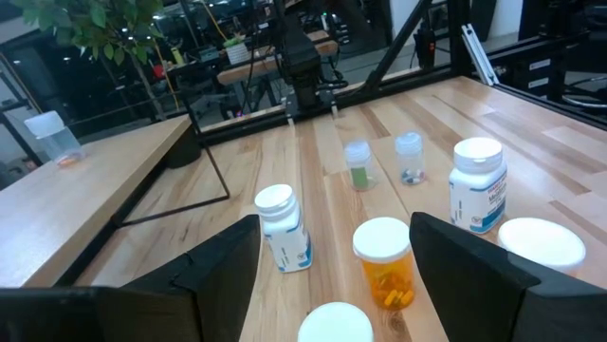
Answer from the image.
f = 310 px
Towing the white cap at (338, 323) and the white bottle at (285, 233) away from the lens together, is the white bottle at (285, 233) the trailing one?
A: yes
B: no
B
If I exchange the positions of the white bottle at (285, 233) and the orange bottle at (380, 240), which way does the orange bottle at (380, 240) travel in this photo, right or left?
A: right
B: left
B
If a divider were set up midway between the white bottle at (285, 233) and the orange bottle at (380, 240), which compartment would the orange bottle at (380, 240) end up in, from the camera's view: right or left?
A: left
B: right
B
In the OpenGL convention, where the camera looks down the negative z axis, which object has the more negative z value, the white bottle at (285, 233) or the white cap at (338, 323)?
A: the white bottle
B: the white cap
A
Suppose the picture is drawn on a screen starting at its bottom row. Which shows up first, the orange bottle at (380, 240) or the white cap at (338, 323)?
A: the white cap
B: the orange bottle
A
